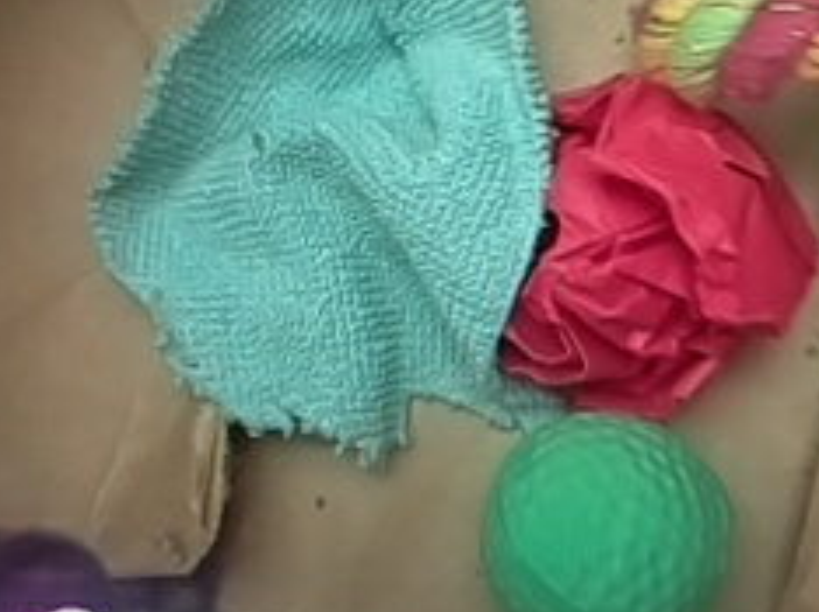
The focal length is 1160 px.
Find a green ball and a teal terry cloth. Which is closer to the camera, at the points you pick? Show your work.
Green ball: at (607, 533), depth ≈ 17.2 cm
Teal terry cloth: at (320, 197), depth ≈ 19.5 cm
Compare the depths: 17.2 < 19.5
Answer: green ball
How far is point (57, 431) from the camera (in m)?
0.209
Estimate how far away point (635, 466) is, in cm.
17.8
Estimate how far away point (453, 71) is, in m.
0.189
